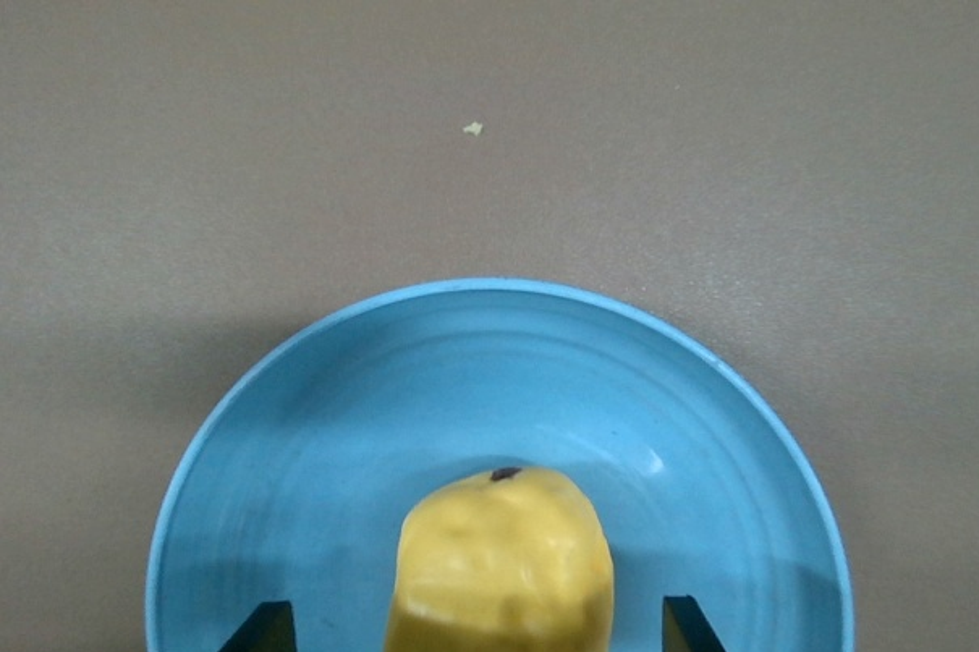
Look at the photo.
Given the potato and the small crumb, the object closer to the gripper's fingertips is the potato.
Toward the small crumb, the plate @ <484, 374> must move in the image in this vertical direction: up.
